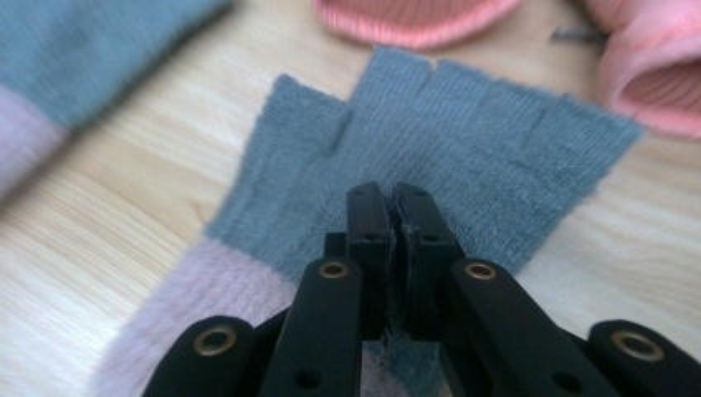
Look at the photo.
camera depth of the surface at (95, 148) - 6 inches.
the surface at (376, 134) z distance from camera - 4 inches.
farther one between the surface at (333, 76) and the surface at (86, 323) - The surface at (333, 76).
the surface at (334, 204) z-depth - 4 inches.
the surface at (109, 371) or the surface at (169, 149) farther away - The surface at (169, 149).
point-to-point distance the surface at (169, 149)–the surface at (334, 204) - 3 inches.
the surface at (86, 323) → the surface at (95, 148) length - 3 inches.
